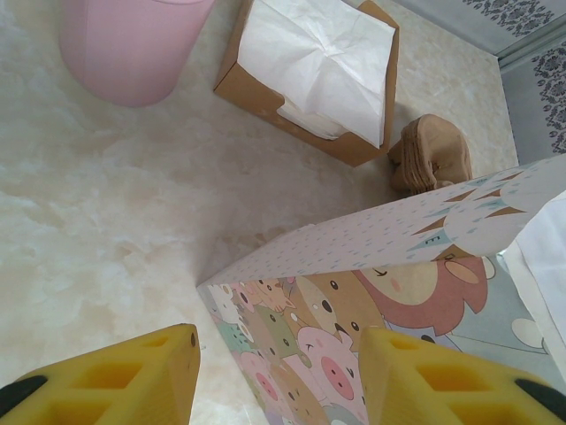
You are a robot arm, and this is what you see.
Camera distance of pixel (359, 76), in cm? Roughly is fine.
43
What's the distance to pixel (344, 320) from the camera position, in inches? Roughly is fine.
6
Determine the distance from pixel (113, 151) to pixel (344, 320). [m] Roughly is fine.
0.25
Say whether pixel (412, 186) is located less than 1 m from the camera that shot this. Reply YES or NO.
YES
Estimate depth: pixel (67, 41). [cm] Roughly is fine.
28
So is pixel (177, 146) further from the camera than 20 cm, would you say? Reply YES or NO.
YES
